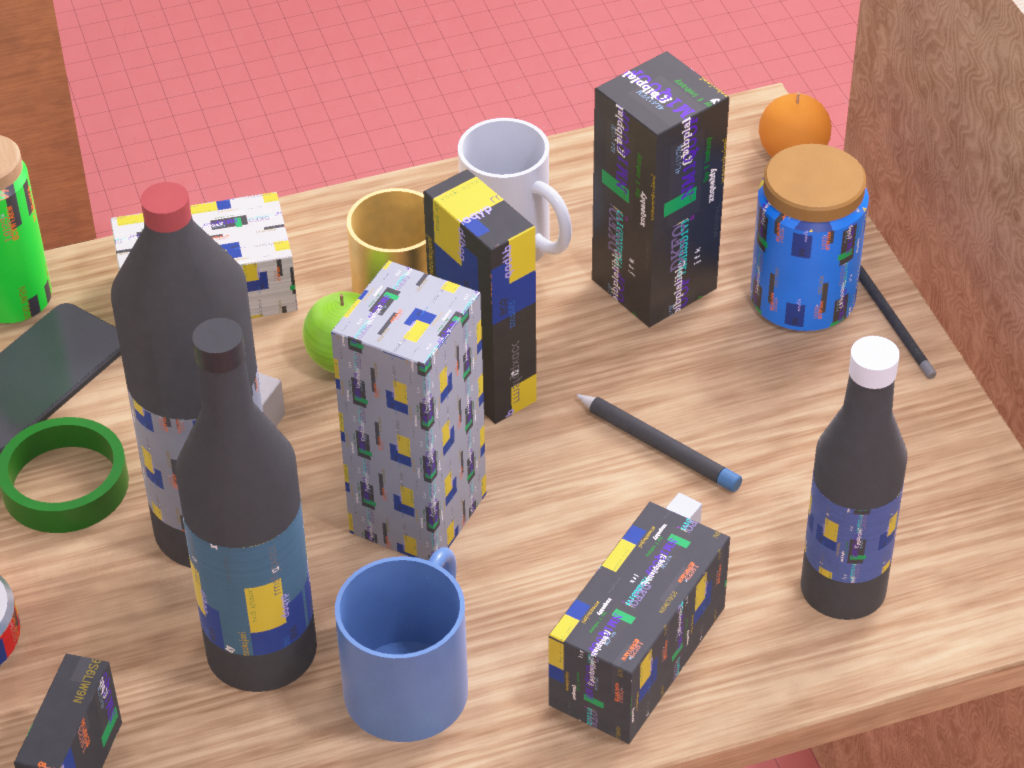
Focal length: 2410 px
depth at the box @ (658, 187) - 5.8 feet
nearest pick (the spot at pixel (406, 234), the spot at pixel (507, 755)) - The spot at pixel (507, 755)
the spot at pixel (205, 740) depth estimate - 5.2 feet
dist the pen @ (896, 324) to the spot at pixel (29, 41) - 5.1 feet
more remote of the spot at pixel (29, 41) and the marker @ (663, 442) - The spot at pixel (29, 41)
